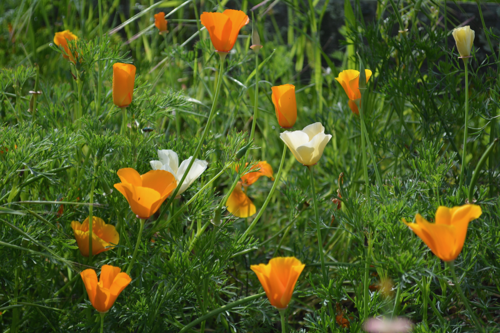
[request] I'd like the distance from the camera to the unopened poppy bud near (464, 40). Measure in cm. Number only.
[reply] 41.7
[request] camera to the curved flower stem near (207, 127) distance pls
Measure in cm. Number only.
[reply] 41.4
[request] At what distance from the camera does the cream white poppy flower near (177, 170) appear in cm? Number only.
[reply] 44.3
[request] Which is further into the scene, the spot at pixel (345, 215) or the spot at pixel (77, 45)?
[reply] spot at pixel (77, 45)
[request] Need depth of the spot at pixel (240, 199) from the camera. Measure in cm. Number only.
[reply] 52.6
[request] What is the depth value of the spot at pixel (380, 57) in cm? Number only.
[reply] 55.3
